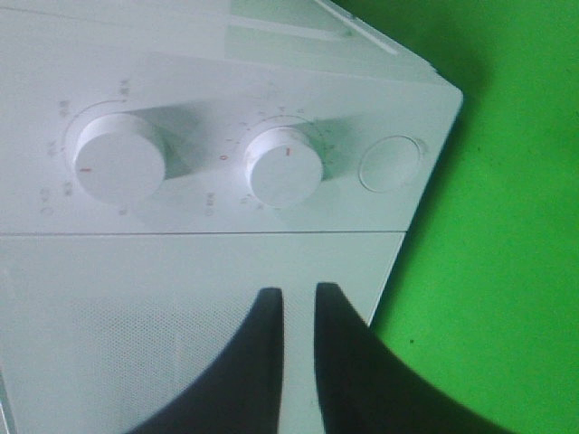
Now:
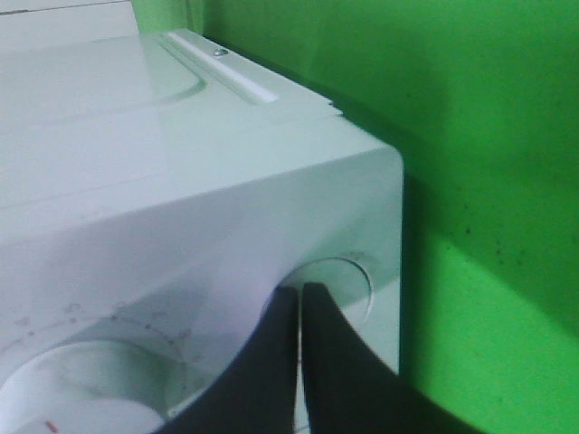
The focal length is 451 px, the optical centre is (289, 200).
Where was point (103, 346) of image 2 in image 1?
[303, 134]
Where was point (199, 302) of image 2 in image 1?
[346, 132]
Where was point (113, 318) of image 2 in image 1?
[311, 124]
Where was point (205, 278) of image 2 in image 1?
[354, 121]
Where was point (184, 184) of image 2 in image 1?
[360, 75]
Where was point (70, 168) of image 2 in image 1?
[305, 51]
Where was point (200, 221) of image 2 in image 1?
[364, 93]
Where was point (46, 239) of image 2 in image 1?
[307, 75]
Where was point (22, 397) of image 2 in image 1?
[276, 137]
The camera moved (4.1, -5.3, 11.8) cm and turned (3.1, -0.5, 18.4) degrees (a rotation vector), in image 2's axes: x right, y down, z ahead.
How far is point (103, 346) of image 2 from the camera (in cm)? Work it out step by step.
In image 1: (303, 134)
Lens distortion: small
Corrected for the turn = (303, 134) rotated by (-3.1, 0.5, -18.4) degrees = (289, 157)
Disparity in y = 157 - 346 = -189 px
Pixels from centre = 157 - 200 = -43 px
Depth = (focal length * move down - pixels from centre * move ahead) / disparity = (451 * (-5.3) - (-43) * 11.8) / (-189) = (-2390.3 - (-507.4)) / (-189) = -1882.9 / (-189) = 10.0 cm
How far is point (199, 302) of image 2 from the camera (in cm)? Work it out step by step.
In image 1: (346, 132)
Lens distortion: small
Corrected for the turn = (346, 132) rotated by (-3.1, 0.5, -18.4) degrees = (329, 141)
Disparity in y = 141 - 302 = -161 px
Pixels from centre = 141 - 200 = -59 px
Depth = (focal length * move down - pixels from centre * move ahead) / disparity = (451 * (-5.3) - (-59) * 11.8) / (-161) = (-2390.3 - (-696.2)) / (-161) = -1694.1 / (-161) = 10.5 cm
